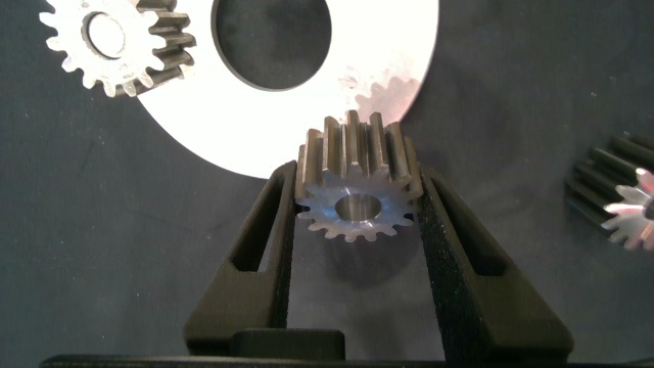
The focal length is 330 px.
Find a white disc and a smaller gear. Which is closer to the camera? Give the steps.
White disc: pixel (393, 46), depth ≈ 14.4 cm
Smaller gear: pixel (357, 209), depth ≈ 11.5 cm
Comparison: 11.5 < 14.4
Closer: smaller gear
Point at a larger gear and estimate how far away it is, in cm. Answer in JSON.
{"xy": [628, 198], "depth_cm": 15.2}
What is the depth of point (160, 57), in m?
0.122
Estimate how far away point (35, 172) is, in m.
0.175
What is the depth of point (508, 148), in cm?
17.1
